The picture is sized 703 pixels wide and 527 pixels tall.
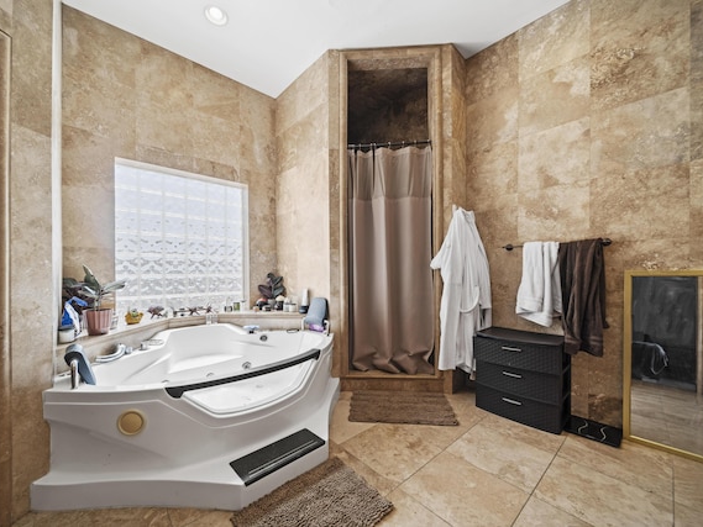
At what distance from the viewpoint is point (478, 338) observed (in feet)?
6.98

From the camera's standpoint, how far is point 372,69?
2.50 m

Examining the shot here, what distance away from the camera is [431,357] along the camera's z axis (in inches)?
95.8

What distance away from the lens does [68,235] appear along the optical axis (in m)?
1.85

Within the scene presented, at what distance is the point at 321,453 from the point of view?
1.48 metres

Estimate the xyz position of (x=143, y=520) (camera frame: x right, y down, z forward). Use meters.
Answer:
(-0.91, 1.12, 1.12)

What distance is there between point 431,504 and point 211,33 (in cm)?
347

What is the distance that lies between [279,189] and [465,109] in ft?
6.50

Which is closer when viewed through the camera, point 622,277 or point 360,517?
point 360,517

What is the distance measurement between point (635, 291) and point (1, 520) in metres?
3.49

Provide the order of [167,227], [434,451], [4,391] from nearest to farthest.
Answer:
[4,391]
[434,451]
[167,227]

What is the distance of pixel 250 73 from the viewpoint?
2599 mm

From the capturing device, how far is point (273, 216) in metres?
3.02

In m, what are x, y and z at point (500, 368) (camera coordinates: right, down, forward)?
(1.08, 0.77, 2.03)

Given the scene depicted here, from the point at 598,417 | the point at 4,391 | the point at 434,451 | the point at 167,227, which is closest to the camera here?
the point at 4,391

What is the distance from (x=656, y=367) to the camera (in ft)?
5.72

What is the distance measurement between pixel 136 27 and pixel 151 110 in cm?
59

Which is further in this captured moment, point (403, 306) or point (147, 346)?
point (403, 306)

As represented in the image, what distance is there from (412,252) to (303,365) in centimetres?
132

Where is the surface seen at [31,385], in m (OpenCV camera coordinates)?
(-1.46, 0.56, 1.14)

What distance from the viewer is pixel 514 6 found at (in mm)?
2002

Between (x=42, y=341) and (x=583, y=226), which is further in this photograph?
(x=583, y=226)

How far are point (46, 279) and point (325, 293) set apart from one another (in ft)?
5.75
